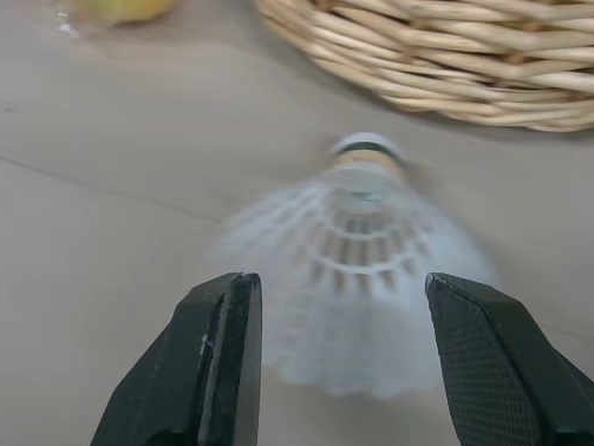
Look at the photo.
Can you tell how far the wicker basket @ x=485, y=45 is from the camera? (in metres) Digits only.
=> 0.162
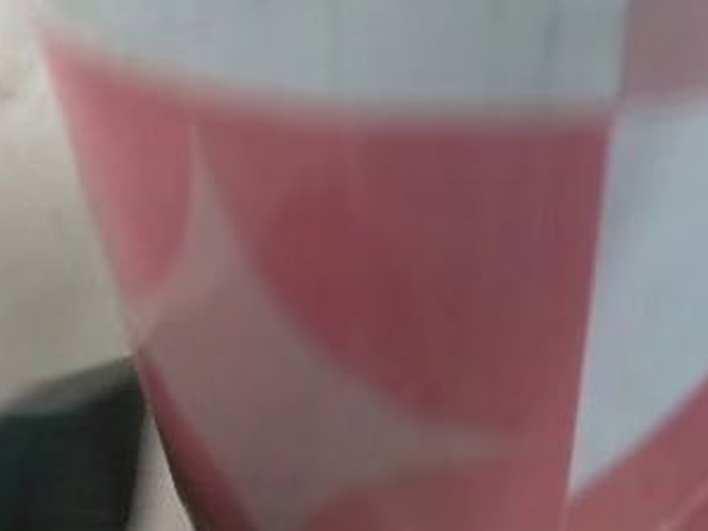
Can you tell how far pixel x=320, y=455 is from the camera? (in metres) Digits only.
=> 0.057
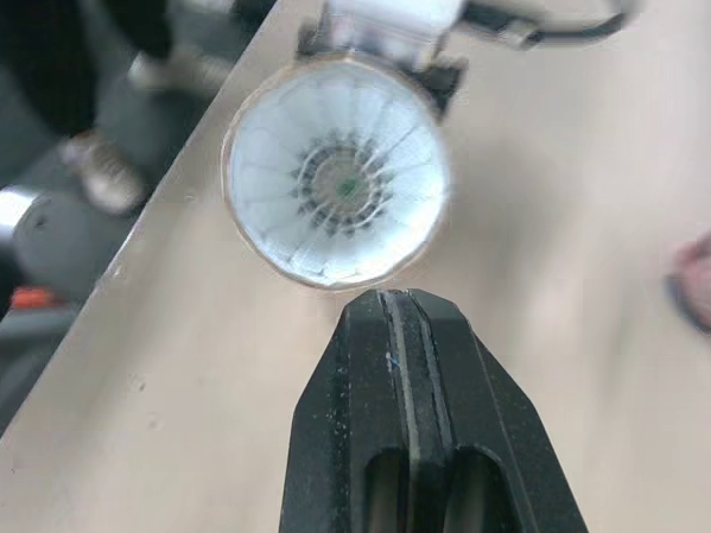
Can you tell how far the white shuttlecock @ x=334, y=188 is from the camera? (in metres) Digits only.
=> 0.192
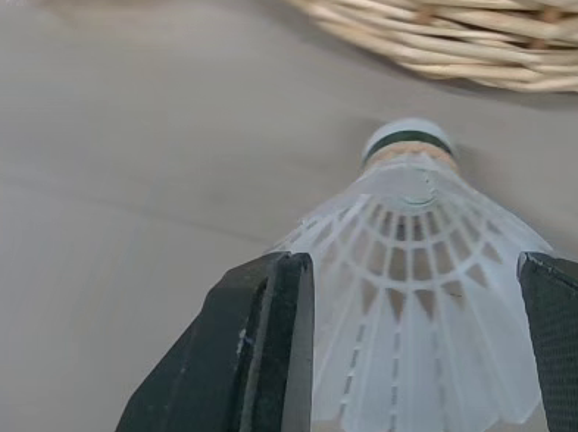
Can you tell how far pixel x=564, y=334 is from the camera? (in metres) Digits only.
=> 0.081
